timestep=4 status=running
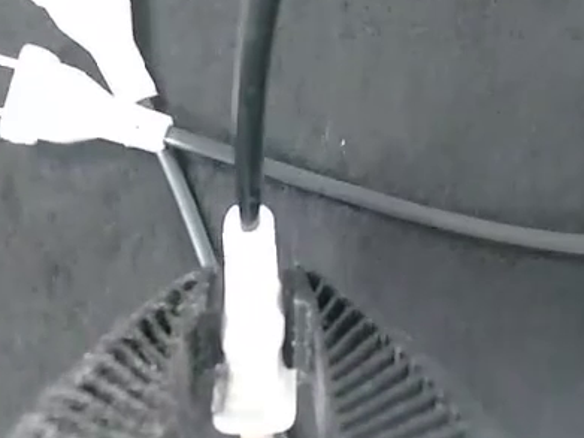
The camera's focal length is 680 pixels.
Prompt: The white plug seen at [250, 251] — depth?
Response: 124 millimetres

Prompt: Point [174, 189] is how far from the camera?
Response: 177 millimetres

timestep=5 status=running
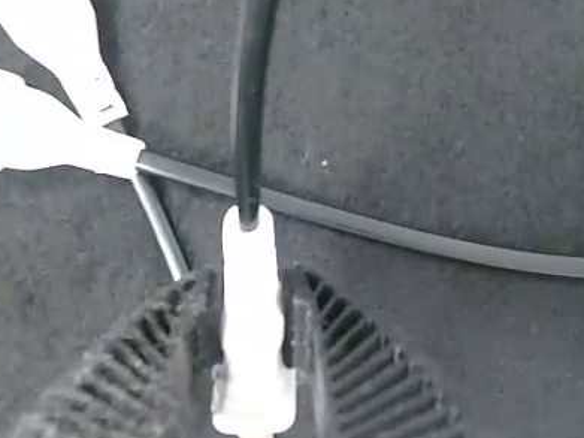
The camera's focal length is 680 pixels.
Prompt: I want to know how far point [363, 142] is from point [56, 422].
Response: 101 millimetres

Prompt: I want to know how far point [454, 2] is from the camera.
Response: 164 millimetres

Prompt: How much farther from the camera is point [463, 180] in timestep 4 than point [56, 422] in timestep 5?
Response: 82 millimetres

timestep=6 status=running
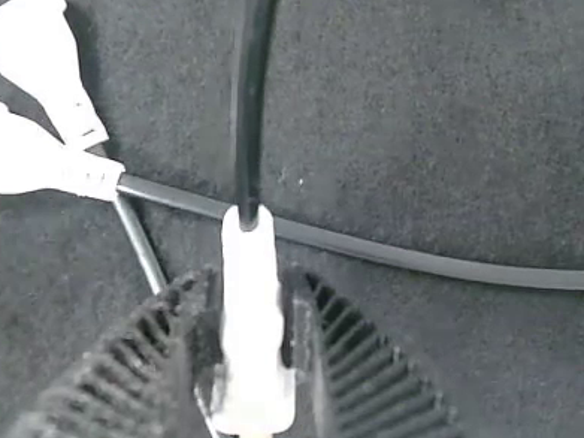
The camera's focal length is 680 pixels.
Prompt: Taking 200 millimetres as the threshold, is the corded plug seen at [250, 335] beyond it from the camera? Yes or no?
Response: no

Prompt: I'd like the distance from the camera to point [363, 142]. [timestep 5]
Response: 166 millimetres

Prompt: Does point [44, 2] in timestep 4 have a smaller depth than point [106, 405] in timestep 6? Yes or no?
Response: no

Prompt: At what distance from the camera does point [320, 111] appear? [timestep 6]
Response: 171 millimetres

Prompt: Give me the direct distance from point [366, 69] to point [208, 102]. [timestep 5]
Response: 40 millimetres

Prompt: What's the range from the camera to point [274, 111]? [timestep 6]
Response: 172 millimetres

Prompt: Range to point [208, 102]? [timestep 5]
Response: 169 millimetres

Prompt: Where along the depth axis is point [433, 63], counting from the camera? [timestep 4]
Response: 174 millimetres

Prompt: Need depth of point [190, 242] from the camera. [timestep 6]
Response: 174 millimetres

